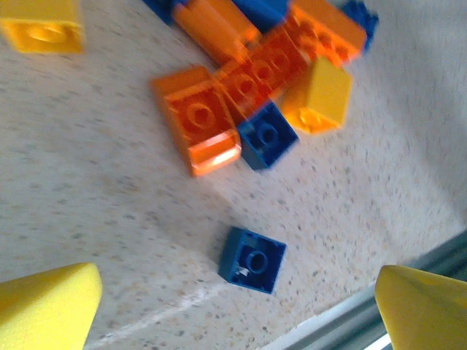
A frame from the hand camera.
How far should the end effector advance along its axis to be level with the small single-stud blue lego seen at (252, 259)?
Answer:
Roughly 6.4 centimetres
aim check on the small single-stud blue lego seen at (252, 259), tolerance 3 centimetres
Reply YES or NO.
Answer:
NO
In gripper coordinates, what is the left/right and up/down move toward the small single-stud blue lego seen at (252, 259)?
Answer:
Right 0.9 centimetres, down 5.3 centimetres
